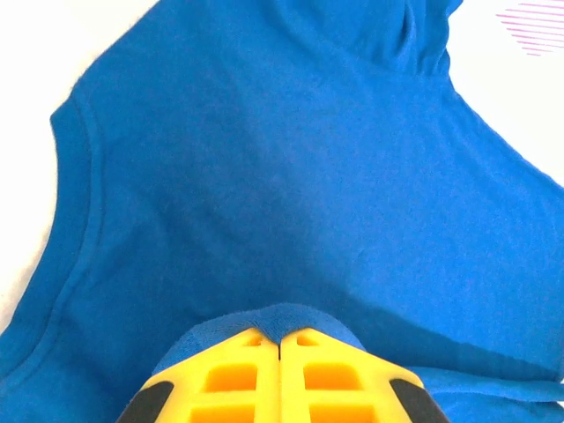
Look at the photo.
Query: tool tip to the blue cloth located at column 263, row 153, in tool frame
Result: Left: 1.0 cm, up: 0.2 cm, forward: 17.2 cm.
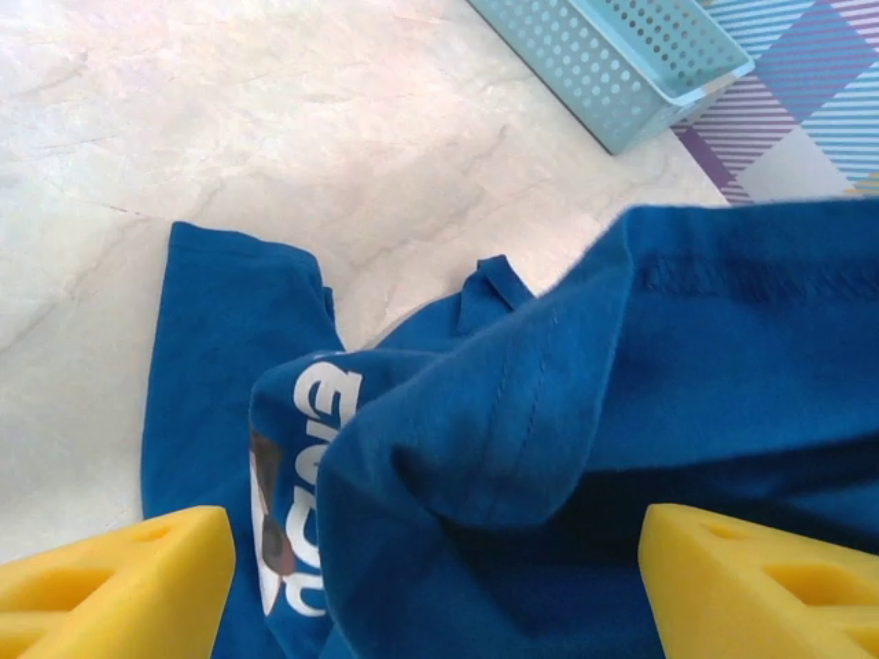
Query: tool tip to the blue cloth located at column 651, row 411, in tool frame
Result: Right: 3.8 cm, up: 1.7 cm, forward: 1.2 cm.
